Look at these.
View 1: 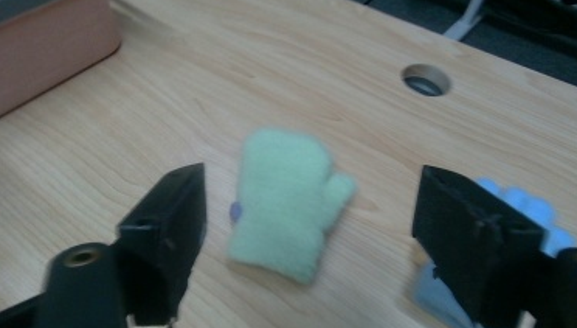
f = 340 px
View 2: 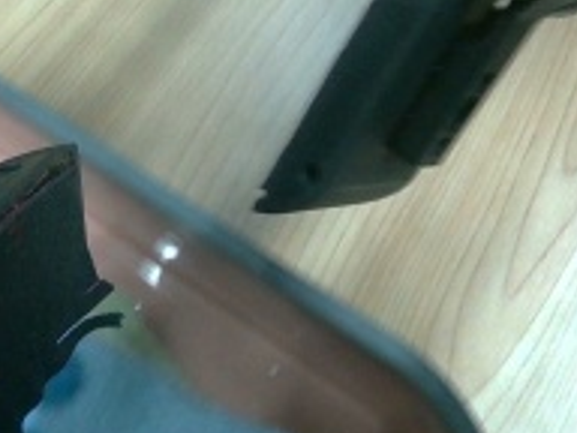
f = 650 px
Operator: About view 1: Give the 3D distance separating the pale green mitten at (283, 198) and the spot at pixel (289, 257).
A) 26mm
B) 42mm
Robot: B) 42mm
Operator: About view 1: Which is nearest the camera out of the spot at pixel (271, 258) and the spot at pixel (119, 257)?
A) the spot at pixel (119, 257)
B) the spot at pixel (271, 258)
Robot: A) the spot at pixel (119, 257)
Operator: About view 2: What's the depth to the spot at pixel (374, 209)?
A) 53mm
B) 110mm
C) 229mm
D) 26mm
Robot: C) 229mm
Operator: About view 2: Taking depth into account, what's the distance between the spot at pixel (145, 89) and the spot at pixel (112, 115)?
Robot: 17mm
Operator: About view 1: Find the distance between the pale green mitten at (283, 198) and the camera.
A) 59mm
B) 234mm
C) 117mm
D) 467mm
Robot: B) 234mm
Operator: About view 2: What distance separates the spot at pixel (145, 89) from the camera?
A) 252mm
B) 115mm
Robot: A) 252mm
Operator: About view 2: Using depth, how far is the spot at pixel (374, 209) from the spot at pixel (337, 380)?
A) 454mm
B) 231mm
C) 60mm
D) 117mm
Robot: C) 60mm
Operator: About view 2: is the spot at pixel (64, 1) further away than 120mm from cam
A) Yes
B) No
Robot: A) Yes
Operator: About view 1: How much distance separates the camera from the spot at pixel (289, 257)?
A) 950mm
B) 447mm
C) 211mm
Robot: C) 211mm
